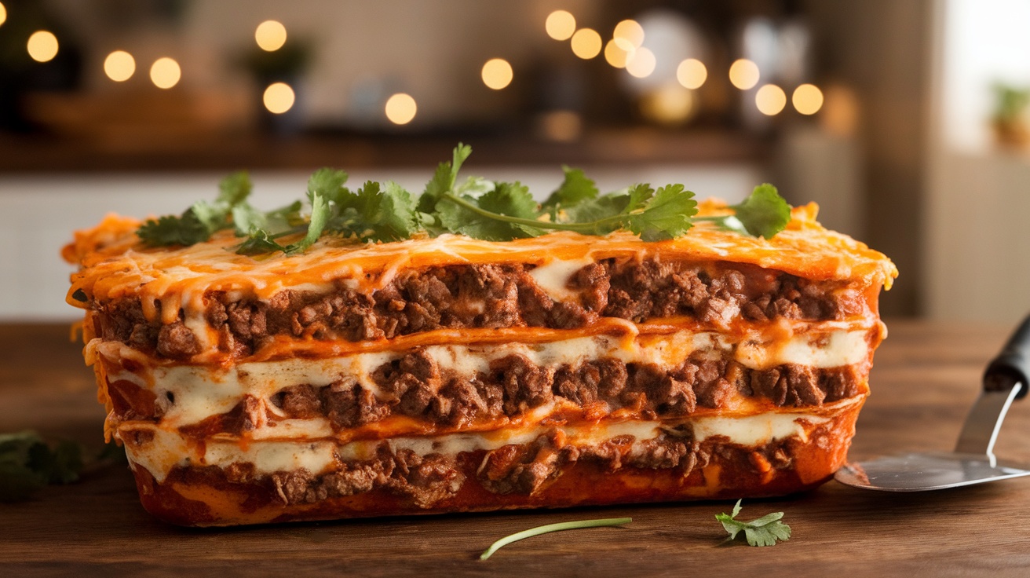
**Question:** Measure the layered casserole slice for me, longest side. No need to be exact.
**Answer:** 0.21m

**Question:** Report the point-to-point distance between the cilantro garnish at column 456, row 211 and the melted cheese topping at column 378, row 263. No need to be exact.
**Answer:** 0.04m

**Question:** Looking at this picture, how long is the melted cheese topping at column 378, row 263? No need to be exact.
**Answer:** 0.22m

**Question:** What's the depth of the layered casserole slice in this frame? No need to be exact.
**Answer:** 0.45m

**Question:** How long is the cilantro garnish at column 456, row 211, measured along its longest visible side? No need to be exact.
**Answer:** 0.19m

